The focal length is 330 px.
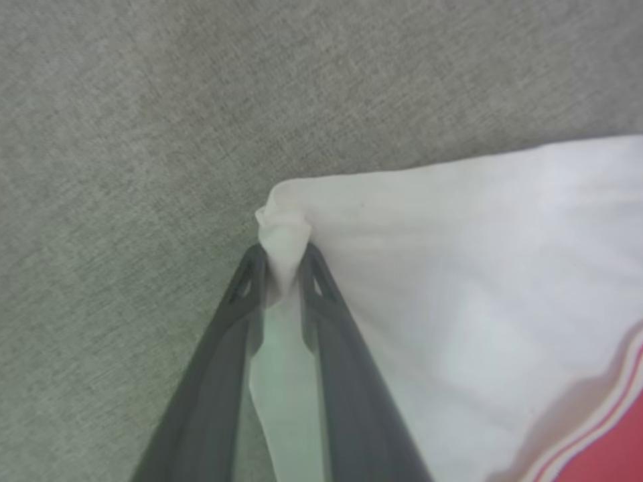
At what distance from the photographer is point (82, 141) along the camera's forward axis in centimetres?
7.4

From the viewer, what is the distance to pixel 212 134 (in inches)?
3.06

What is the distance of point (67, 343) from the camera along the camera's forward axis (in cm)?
8.6

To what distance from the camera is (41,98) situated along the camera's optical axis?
71 millimetres

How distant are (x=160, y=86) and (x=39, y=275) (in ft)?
0.19

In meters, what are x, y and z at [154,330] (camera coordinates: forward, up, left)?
(0.087, -0.024, 0.045)

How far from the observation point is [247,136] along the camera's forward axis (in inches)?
3.14

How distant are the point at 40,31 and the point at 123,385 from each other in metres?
0.09

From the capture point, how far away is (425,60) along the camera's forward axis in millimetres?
82

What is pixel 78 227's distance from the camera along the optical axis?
0.257ft

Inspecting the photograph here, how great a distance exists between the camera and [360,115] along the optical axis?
0.09m

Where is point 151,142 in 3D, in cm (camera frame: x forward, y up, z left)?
(7.5, 2.4, 4.1)

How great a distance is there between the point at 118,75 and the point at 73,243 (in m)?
0.04

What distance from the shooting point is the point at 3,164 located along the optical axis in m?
0.07

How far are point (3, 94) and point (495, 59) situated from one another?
12.1 cm

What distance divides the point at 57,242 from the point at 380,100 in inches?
3.57

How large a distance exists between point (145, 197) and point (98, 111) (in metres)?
0.02

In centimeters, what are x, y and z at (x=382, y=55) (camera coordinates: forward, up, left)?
(8.0, 4.6, -1.5)
